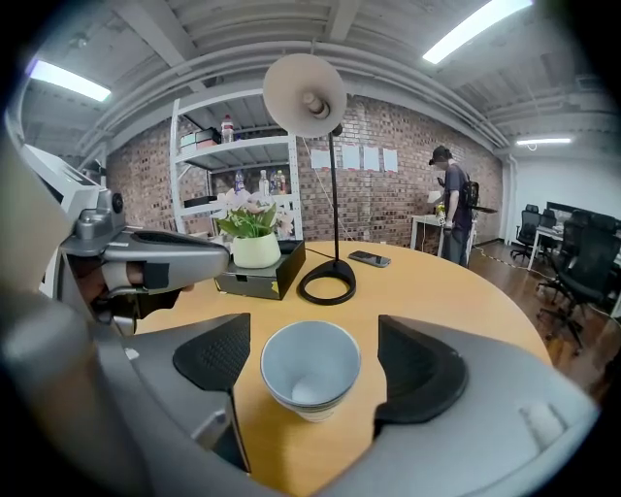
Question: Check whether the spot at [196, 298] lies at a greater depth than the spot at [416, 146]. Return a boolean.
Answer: False

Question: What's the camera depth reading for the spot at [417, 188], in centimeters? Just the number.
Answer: 171.3

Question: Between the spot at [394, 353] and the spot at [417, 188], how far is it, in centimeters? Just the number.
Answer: 232.4

